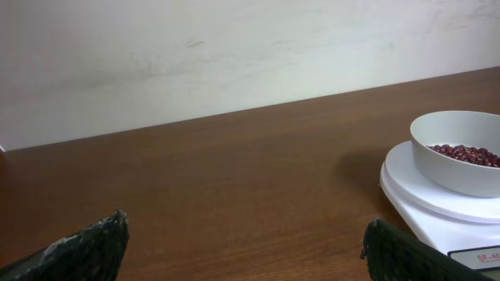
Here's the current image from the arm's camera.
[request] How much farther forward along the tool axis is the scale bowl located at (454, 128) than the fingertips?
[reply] 221 millimetres.
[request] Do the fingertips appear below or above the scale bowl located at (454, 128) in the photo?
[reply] Below.
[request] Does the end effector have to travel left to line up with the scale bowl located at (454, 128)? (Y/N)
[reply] N.
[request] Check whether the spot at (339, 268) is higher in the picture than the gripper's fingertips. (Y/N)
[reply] N.
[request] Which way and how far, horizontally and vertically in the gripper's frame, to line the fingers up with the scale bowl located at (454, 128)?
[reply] 257 millimetres to the right, then 53 millimetres down.
